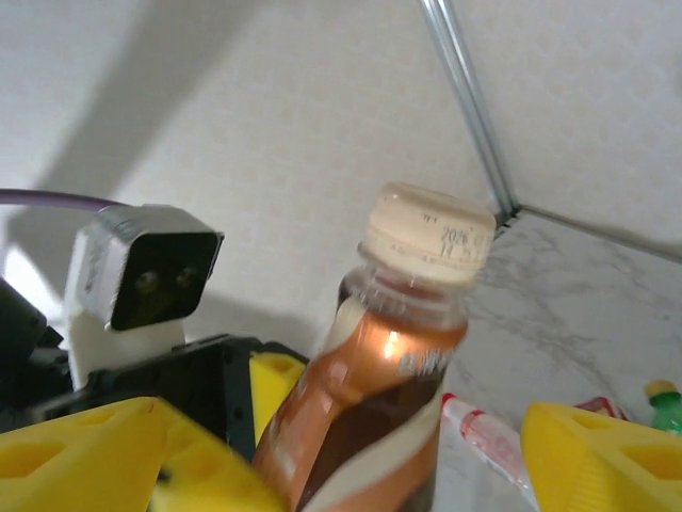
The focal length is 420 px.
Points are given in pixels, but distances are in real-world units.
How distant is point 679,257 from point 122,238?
29.38 inches

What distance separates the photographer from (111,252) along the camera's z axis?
0.143 m

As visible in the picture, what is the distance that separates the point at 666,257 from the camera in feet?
2.041

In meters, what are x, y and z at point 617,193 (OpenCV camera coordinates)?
(0.428, -0.102, 0.643)

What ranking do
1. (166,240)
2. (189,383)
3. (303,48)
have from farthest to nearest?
(303,48)
(189,383)
(166,240)

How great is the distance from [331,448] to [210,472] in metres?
0.037

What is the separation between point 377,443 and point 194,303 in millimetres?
108

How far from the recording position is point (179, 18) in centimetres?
55.0

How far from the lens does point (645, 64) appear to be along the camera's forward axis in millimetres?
480

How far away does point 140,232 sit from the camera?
0.144 metres

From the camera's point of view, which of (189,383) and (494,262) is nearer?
(189,383)

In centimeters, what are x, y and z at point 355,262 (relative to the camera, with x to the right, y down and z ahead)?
(2.8, 0.7, 80.9)

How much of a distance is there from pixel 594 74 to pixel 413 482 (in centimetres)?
60.8

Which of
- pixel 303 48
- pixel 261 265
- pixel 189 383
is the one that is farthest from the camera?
pixel 261 265

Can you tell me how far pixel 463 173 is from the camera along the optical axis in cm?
84.3

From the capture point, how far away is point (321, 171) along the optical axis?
713mm

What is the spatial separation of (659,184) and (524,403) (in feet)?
1.161

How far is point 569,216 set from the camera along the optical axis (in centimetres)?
77.8

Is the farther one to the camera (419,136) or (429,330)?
(419,136)

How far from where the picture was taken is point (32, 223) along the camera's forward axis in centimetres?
54.4

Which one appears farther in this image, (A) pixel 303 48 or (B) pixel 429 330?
(A) pixel 303 48

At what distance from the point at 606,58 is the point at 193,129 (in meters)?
0.553

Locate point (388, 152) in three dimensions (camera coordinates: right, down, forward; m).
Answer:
(0.086, -0.193, 0.755)
